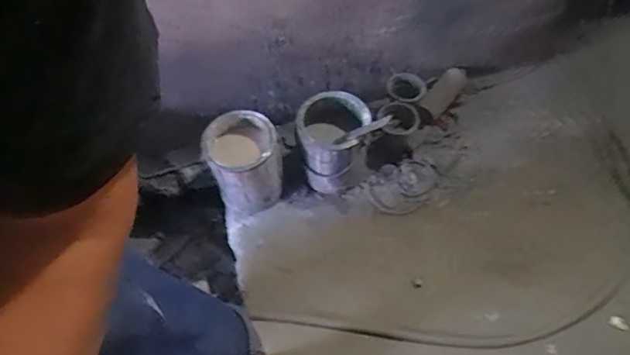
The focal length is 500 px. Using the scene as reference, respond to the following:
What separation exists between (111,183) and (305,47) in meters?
1.016

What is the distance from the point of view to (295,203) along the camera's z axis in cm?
137.5

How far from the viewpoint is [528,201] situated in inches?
52.11

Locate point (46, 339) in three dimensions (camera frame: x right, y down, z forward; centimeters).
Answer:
(-15.0, 9.0, 28.0)

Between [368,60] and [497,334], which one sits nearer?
[497,334]

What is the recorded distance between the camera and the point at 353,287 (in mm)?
1247

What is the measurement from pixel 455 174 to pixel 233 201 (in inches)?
24.80

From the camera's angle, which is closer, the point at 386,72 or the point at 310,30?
the point at 310,30

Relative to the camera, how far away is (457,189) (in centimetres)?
139.7

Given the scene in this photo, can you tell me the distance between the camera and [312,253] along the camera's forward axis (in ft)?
4.141

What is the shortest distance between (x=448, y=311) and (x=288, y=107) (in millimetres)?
687

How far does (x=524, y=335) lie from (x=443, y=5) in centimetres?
77.9

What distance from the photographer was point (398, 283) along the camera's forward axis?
127.9 cm

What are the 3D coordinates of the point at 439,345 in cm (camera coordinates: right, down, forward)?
(28.8, 38.6, 115.4)

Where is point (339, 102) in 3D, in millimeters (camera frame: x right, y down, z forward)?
(61, -188, 1263)

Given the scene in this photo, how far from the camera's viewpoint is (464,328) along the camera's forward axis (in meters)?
1.194

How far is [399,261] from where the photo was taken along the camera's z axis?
51.52 inches

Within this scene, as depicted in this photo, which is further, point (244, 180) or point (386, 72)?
point (386, 72)

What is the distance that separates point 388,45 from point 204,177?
1.990ft

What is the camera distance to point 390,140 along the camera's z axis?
4.409 ft

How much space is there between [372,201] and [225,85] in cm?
48.6
